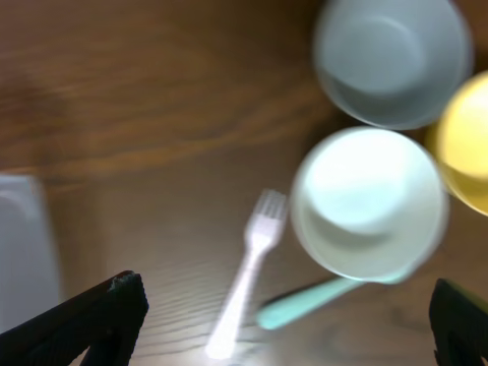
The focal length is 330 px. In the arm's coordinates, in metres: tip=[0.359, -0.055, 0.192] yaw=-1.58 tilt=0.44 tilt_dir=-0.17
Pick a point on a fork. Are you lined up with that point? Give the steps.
Fork: at (263, 229)
Where the gripper would land: (267, 223)
Gap right in the picture ~ -0.003 m
Gap up in the picture ~ -0.005 m
Picture right, in the arm's axes = (cos(yaw), sin(yaw)) = (cos(-1.58), sin(-1.58)) = (-0.009, -1.000)
Picture up, in the arm's axes = (-sin(yaw), cos(yaw)) = (1.000, -0.009)
Move = gap right * picture right + gap up * picture up = -0.003 * (-0.009, -1.000) + (-0.005) * (1.000, -0.009) = (-0.005, 0.003) m
New position = tip + move = (0.359, -0.055) + (-0.005, 0.003) = (0.354, -0.052) m
Distance to move = sqrt((-0.005)**2 + 0.003**2) = 0.006 m
Lined up (within 0.02 m)? 0.006 < 0.02, so yes
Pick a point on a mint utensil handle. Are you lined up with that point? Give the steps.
Mint utensil handle: at (282, 311)
Where the gripper would land: (267, 223)
Gap right in the picture ~ 0.014 m
Gap up in the picture ~ -0.081 m
Picture right, in the arm's axes = (cos(yaw), sin(yaw)) = (cos(-1.58), sin(-1.58)) = (-0.009, -1.000)
Picture up, in the arm's axes = (-sin(yaw), cos(yaw)) = (1.000, -0.009)
Move = gap right * picture right + gap up * picture up = 0.014 * (-0.009, -1.000) + (-0.081) * (1.000, -0.009) = (-0.081, -0.013) m
New position = tip + move = (0.359, -0.055) + (-0.081, -0.013) = (0.278, -0.068) m
Distance to move = sqrt((-0.081)**2 + (-0.013)**2) = 0.082 m
Lined up (within 0.02 m)? 0.082 >= 0.02, so no
